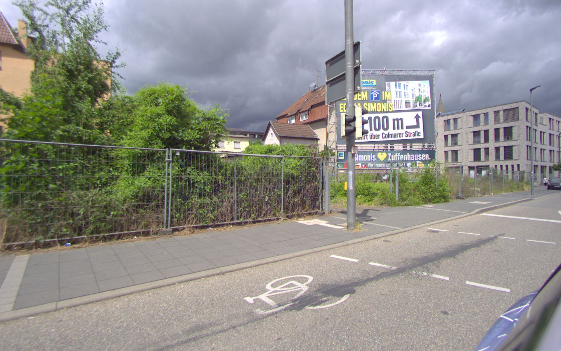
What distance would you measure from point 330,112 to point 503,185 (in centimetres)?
2022

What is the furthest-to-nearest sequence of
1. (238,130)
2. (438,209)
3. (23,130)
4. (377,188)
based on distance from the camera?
1. (238,130)
2. (377,188)
3. (438,209)
4. (23,130)

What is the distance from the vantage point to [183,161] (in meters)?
7.88

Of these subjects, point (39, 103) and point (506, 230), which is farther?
point (506, 230)

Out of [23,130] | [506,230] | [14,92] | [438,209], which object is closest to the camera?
[23,130]

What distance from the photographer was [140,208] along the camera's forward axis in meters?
6.93

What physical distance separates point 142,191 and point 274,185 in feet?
12.3

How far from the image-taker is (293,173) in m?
9.56

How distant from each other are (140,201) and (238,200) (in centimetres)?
248

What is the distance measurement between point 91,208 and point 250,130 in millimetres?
63566

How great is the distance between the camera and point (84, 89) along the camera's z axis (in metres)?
7.61

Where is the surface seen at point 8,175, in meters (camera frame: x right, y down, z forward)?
(-4.94, 0.06, 5.34)

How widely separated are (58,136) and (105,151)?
3.37 ft

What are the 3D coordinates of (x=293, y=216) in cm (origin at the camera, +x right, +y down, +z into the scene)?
(54, 137, 933)

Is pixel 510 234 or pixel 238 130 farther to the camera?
pixel 238 130

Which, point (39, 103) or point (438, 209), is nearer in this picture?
point (39, 103)

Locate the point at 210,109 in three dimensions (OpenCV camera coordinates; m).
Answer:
(-1.76, -1.58, 7.67)

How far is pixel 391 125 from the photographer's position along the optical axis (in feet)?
56.4

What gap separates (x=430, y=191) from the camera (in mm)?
14157

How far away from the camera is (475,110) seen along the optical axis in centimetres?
5826

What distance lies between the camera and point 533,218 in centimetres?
1000

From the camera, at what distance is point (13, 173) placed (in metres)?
5.50

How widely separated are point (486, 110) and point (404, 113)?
171 feet
